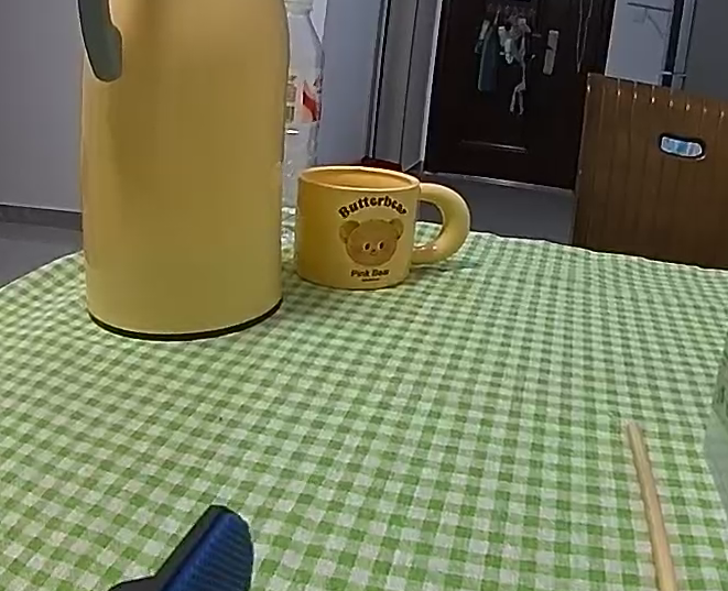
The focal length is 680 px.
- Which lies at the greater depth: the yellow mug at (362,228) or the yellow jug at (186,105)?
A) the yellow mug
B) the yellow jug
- A)
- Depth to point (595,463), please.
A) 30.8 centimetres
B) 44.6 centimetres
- A)
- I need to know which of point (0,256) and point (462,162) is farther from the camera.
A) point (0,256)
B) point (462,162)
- B)
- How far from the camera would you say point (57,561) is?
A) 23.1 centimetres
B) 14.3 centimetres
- A)
